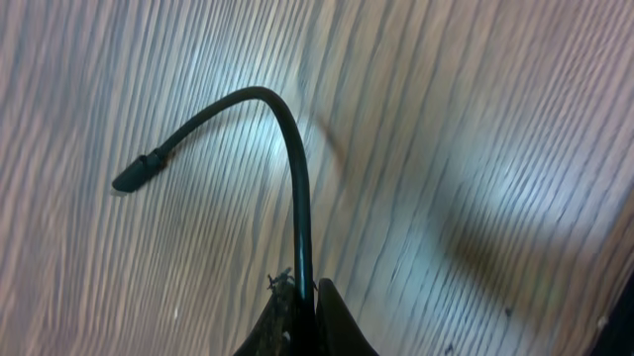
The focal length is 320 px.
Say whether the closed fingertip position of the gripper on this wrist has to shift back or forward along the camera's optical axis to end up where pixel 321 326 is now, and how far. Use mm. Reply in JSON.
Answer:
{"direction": "back", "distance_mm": 29}

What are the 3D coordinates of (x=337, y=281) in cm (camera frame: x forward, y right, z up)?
(17.3, 1.3, -5.7)

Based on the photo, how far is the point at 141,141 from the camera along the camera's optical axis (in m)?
0.164

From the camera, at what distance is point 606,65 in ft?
0.512

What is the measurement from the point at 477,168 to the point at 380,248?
65 mm

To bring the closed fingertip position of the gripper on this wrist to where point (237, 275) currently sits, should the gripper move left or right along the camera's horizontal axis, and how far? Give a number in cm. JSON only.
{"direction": "left", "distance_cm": 4.1}

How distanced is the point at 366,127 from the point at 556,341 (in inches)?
6.29

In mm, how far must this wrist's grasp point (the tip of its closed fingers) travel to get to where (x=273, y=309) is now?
26

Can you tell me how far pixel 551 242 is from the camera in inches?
6.64

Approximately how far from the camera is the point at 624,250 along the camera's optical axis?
0.168 meters

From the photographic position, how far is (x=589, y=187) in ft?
0.539

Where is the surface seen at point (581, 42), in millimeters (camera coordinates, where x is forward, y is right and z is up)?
(155, 130, 65)

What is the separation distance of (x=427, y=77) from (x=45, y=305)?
238 millimetres

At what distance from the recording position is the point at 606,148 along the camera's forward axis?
16.1 centimetres

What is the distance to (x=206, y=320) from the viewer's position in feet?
0.580

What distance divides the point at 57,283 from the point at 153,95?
0.384 feet

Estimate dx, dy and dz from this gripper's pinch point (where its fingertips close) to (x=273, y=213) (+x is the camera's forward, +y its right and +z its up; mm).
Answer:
(73, -21, 16)

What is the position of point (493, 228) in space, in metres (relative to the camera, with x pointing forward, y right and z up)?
(0.168, 0.095, -0.028)

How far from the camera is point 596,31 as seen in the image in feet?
0.505

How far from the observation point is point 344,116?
16.1 centimetres

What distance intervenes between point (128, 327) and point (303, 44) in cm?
18.0

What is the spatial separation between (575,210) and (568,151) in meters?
0.031
